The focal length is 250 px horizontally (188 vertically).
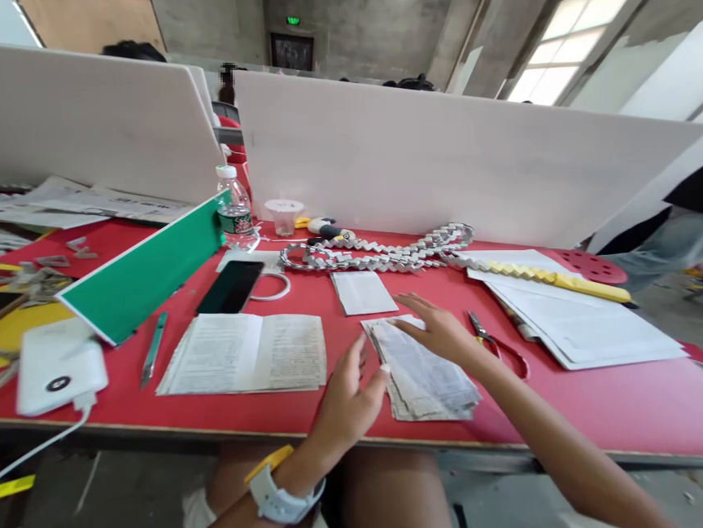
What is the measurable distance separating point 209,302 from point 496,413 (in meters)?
0.60

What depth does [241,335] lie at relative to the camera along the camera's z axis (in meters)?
0.36

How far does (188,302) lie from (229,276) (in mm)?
201

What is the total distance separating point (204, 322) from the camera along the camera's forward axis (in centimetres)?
37.5

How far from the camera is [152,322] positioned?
380mm

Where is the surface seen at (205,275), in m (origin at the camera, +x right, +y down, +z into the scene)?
(-0.285, 0.030, 0.480)

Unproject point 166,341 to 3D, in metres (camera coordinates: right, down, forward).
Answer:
(-0.271, 0.150, 0.358)

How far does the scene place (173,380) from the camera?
0.31 meters

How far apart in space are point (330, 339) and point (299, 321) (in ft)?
0.20

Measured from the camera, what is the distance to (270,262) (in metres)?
0.54

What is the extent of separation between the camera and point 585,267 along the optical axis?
1206 millimetres

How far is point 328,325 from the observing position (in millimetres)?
419

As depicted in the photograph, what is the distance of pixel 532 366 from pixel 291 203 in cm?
60.8

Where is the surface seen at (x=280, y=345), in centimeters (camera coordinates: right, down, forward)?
(-10.4, 15.7, 36.5)

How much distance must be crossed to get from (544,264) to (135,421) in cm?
84.5

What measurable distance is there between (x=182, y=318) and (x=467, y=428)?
0.44 meters

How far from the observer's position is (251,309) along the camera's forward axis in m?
0.42

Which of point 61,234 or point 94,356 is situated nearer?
point 94,356

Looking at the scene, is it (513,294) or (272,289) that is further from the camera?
(513,294)

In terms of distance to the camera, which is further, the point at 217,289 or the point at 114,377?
the point at 217,289

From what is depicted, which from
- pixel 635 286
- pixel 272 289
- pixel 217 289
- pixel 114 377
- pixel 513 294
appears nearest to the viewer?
pixel 114 377

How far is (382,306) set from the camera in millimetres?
466

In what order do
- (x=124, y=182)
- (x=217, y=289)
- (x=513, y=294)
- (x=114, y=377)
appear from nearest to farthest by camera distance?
(x=114, y=377) < (x=513, y=294) < (x=217, y=289) < (x=124, y=182)
